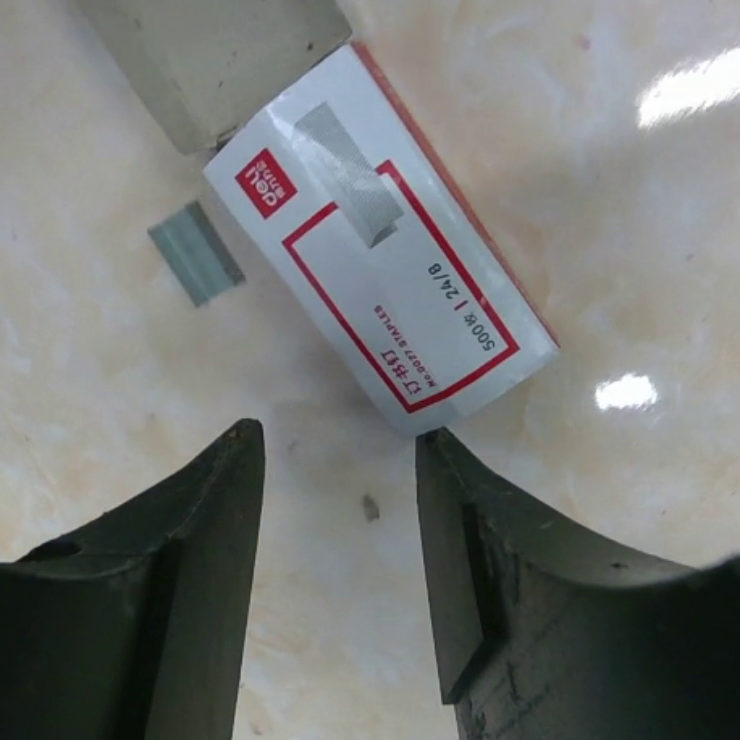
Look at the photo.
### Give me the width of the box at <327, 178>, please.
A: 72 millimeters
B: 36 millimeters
B

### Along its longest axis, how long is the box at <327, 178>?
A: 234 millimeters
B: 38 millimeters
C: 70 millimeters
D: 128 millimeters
C

